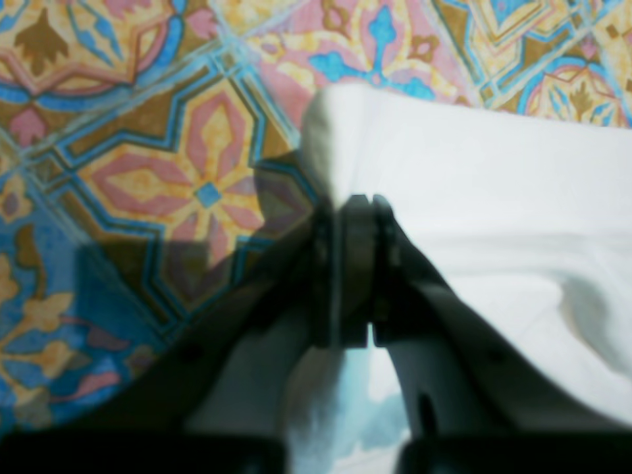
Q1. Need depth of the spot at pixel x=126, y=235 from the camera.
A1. 139 mm

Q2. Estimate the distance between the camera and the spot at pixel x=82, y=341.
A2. 136 mm

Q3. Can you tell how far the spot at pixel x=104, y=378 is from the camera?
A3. 137 mm

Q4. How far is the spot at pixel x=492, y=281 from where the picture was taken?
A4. 156 mm

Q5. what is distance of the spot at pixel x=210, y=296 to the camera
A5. 145 mm

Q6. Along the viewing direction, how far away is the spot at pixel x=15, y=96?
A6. 134 mm

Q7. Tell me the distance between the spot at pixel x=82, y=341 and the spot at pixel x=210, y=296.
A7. 46 mm

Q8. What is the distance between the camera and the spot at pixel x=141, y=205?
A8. 140 mm

